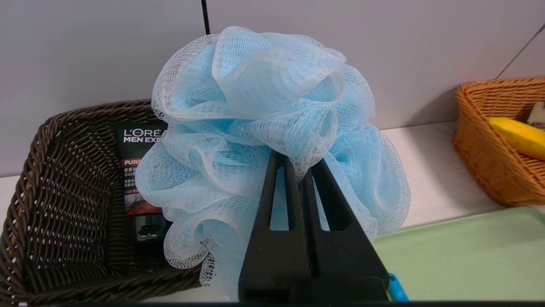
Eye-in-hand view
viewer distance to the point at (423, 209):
365 millimetres
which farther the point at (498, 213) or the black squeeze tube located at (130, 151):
The point at (498, 213)
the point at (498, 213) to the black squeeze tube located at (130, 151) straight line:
462 millimetres
